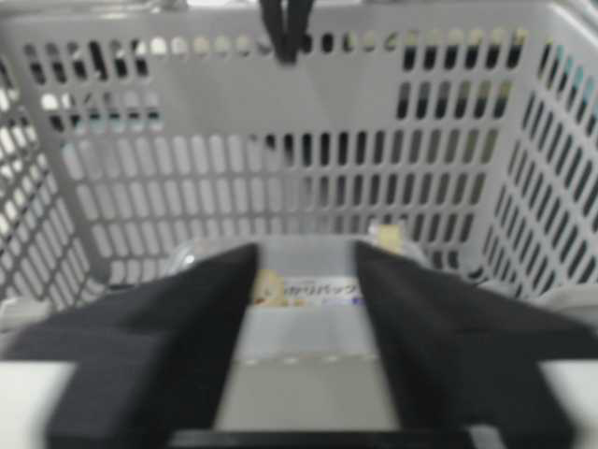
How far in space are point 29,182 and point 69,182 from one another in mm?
28

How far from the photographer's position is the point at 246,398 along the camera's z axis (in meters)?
0.26

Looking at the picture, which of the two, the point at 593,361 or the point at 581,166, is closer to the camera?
the point at 593,361

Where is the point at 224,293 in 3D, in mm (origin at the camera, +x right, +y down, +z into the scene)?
(-14, 12, 125)

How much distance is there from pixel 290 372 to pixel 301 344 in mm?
46

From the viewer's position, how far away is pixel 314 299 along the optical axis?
1.388 ft

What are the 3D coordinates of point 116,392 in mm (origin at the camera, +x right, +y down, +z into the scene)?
(-23, 21, 79)

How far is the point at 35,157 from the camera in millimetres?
431

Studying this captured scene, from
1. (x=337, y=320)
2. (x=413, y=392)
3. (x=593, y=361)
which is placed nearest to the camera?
(x=593, y=361)

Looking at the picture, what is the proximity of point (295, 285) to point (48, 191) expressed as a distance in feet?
0.64

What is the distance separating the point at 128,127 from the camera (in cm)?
43.9

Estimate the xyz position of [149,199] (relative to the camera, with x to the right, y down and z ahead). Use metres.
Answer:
(-0.114, -0.026, 0.472)

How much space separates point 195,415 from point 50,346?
4.1 centimetres

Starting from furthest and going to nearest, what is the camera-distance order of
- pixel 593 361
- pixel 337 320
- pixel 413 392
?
pixel 337 320 > pixel 413 392 > pixel 593 361

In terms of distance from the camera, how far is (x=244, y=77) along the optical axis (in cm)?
41.9

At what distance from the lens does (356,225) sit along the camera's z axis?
1.643 feet

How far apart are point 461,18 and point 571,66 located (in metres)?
0.08

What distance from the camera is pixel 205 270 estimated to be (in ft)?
0.40

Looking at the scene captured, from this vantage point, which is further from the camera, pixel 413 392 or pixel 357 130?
pixel 357 130

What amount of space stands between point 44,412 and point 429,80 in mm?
399

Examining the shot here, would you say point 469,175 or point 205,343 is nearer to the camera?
point 205,343

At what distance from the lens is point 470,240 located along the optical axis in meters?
0.51

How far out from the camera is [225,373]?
13.1cm
